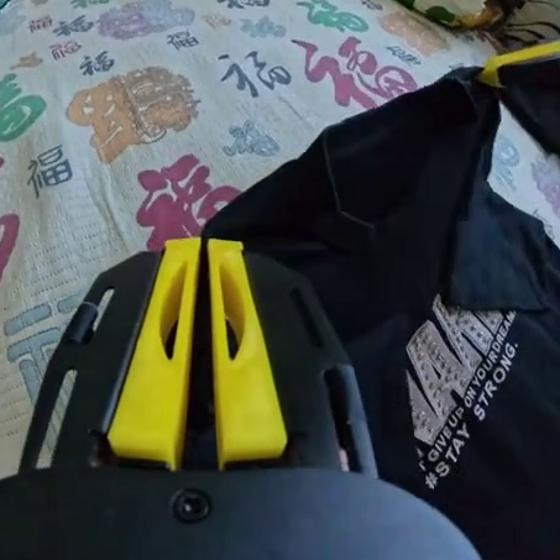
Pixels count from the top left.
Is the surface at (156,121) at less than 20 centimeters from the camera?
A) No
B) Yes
A) No
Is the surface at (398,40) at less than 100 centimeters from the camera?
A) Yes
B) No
A) Yes
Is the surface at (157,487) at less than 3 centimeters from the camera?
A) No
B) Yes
A) No
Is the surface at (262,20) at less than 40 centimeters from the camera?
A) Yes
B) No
B) No
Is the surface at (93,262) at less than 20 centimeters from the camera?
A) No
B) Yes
A) No
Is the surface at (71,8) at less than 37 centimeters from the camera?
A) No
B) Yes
A) No
